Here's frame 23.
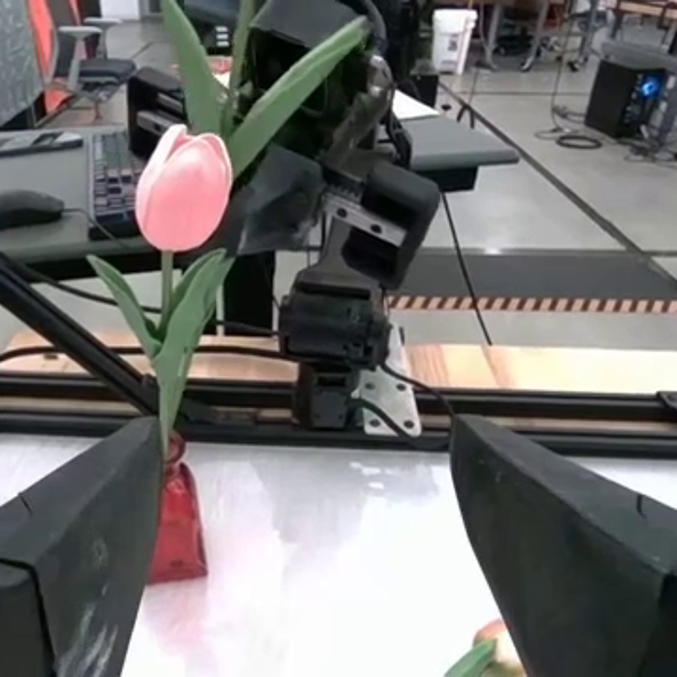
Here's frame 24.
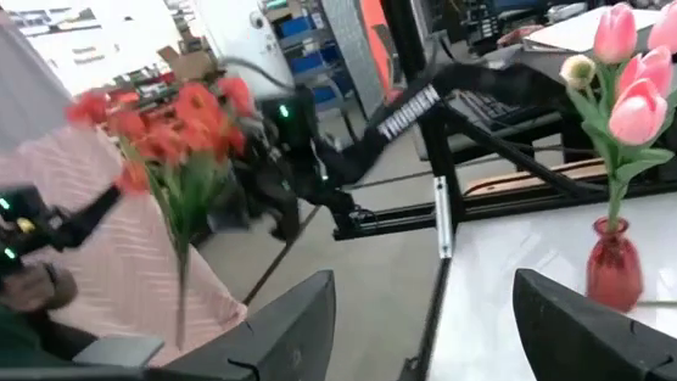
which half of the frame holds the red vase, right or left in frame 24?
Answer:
right
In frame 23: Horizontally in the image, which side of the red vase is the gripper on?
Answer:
right
